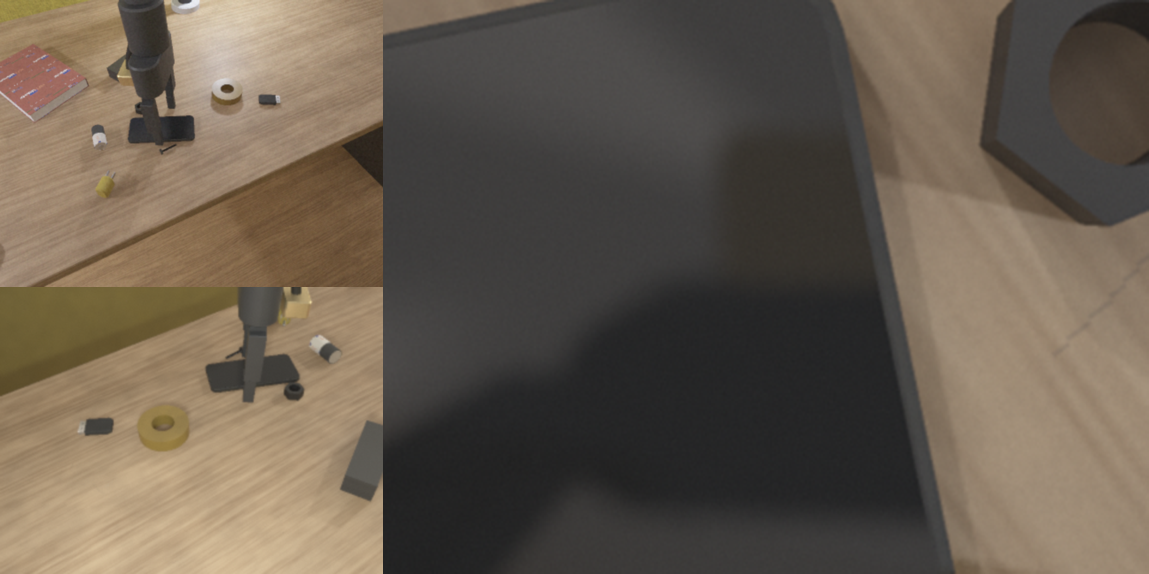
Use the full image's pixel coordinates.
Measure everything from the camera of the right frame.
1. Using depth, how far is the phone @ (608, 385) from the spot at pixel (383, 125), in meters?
0.04 m
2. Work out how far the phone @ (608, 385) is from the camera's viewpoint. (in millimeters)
117 mm
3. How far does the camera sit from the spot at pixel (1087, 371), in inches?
5 in
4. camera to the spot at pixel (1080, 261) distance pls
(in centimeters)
12 cm
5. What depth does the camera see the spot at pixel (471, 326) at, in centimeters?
12 cm
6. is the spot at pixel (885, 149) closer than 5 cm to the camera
no
